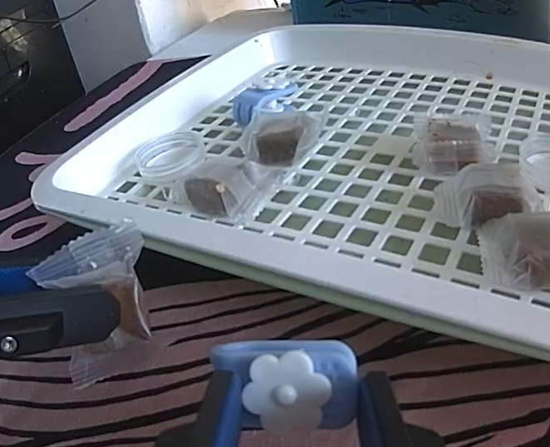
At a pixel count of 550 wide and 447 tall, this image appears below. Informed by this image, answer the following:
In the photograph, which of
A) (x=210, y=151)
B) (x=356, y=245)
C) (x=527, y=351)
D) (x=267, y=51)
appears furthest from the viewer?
(x=267, y=51)

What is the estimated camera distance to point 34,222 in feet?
0.953

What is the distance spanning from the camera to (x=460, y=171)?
8.32 inches

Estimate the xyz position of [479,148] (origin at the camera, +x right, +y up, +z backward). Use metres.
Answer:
(0.093, 0.035, -0.221)

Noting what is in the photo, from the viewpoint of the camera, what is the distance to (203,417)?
98 millimetres

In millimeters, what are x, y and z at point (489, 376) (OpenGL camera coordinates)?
(72, -51, -156)

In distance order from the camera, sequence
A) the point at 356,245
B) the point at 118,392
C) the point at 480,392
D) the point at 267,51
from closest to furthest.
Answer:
the point at 480,392 → the point at 118,392 → the point at 356,245 → the point at 267,51

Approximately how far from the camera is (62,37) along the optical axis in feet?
1.772

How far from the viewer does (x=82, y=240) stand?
160 mm

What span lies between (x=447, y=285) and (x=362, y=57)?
0.261m

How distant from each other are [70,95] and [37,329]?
0.500 m

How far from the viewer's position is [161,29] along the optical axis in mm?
568

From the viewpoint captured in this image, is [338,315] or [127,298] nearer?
[127,298]

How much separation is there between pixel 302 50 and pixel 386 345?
27.9cm

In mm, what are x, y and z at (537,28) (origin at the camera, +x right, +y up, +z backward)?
(226, 174, -381)

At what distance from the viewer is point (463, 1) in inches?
16.10

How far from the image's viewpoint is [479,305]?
0.137 meters

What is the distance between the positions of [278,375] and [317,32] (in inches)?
12.60

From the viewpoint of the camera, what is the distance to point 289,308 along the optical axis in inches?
7.90

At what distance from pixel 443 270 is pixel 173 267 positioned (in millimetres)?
120

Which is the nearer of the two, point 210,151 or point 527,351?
point 527,351

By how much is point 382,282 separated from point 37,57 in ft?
1.679
